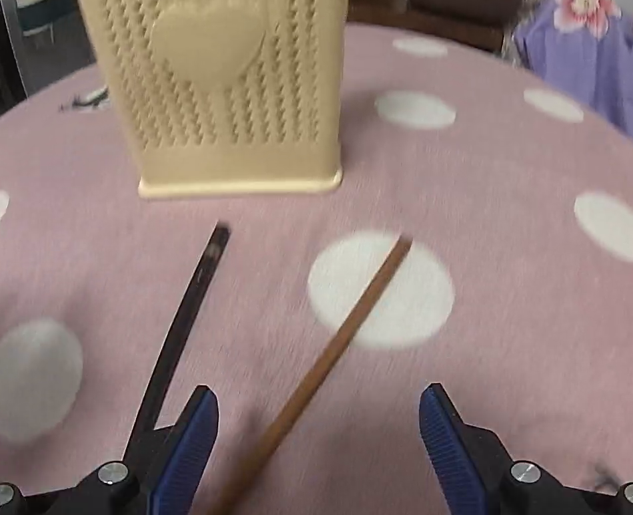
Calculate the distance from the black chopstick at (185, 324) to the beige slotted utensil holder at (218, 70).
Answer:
127 millimetres
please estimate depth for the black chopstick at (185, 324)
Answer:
181 millimetres
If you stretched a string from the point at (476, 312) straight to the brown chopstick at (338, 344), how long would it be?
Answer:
71 millimetres
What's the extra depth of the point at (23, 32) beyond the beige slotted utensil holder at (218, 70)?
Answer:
413 millimetres
